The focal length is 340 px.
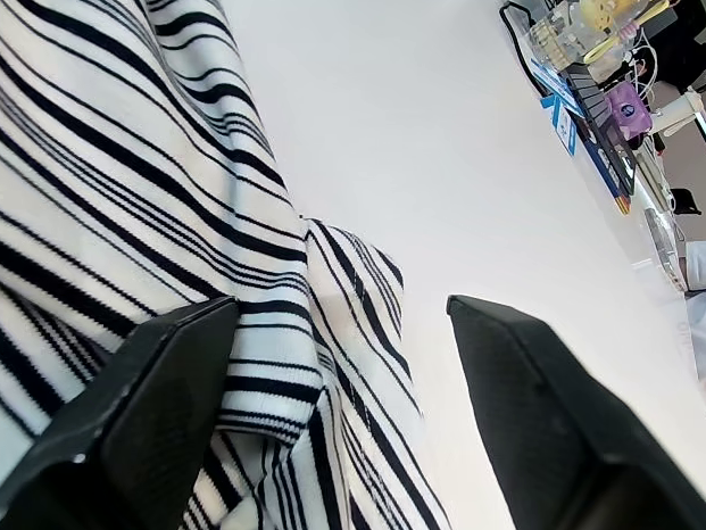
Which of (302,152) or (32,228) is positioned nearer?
(32,228)

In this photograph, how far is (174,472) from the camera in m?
0.06

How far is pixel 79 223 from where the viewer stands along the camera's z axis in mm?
80

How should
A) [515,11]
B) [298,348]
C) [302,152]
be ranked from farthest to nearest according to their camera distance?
[515,11], [302,152], [298,348]

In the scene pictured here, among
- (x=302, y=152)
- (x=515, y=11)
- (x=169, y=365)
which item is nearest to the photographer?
(x=169, y=365)

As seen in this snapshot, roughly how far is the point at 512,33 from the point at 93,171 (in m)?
0.47

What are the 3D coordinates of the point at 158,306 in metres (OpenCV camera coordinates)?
(-0.048, 0.010, 0.084)

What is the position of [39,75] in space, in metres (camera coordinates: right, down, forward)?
(-0.078, -0.047, 0.086)

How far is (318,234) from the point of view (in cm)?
12.2

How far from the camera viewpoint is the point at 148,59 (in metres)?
0.10

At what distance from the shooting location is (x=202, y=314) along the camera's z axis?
0.08m

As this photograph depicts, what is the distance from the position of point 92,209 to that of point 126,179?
12 millimetres

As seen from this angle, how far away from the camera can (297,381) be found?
0.09m

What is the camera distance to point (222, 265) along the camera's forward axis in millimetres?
100

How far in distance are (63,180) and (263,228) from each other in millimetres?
49

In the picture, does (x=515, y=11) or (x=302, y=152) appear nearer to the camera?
(x=302, y=152)

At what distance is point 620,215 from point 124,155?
549 millimetres

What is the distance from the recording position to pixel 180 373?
6.7 centimetres

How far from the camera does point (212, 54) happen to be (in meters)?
0.12

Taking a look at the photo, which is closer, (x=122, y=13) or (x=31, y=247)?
(x=31, y=247)

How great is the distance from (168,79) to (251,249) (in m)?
0.06

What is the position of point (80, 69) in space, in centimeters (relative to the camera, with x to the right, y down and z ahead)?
(-7.2, -5.1, 9.2)
